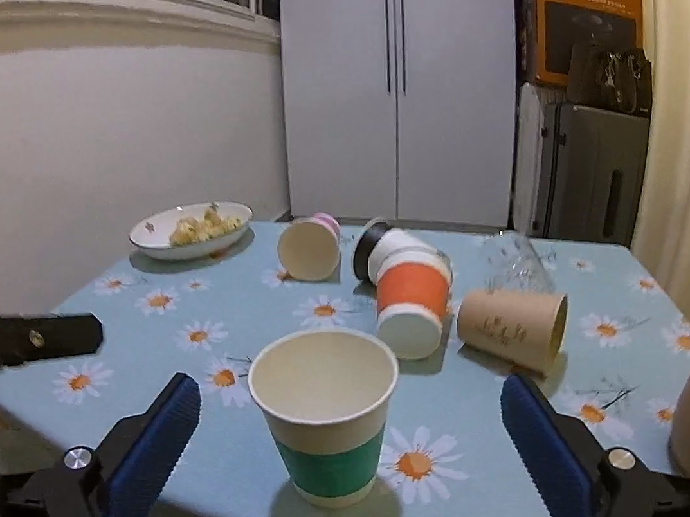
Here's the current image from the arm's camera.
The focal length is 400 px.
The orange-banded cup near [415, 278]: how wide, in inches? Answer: about 2.4 inches
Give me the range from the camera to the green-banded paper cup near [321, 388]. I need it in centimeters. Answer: about 21.8 centimeters
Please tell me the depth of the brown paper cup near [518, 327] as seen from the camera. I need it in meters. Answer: about 0.293 meters
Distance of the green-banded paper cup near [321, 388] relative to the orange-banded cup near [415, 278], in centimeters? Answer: about 16.1 centimeters
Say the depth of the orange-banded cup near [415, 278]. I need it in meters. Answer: about 0.347 meters
